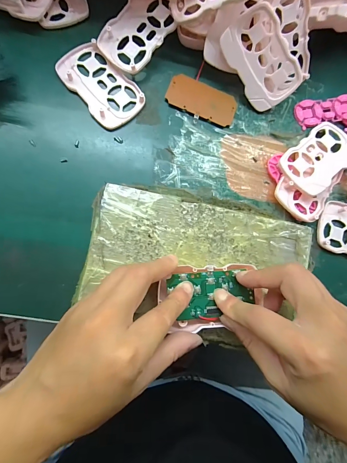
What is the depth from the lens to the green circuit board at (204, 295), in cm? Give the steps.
Edges: (168, 293), (242, 285)
Real size parallel to the image plane ≈ 6.2 cm
Size in the image = √((242 - 168)² + (293 - 285)²) = 74 px
Focal length ≈ 270 px
Distance from the camera = focal length · real size / size in the image = 270 · 6.2 / 74 = 22.6 cm
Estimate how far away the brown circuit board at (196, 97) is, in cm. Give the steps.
Edges: (168, 85), (234, 114)
Real size parallel to the image plane ≈ 7.7 cm
Size in the image = √((234 - 168)² + (114 - 85)²) = 72 px
Distance from the camera = focal length · real size / size in the image = 270 · 7.7 / 72 = 28.9 cm
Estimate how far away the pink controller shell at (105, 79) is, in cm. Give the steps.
Edges: (70, 50), (131, 119)
Real size parallel to the image plane ≈ 9.4 cm
Size in the image = √((131 - 70)² + (119 - 50)²) = 92 px
Distance from the camera = focal length · real size / size in the image = 270 · 9.4 / 92 = 27.6 cm
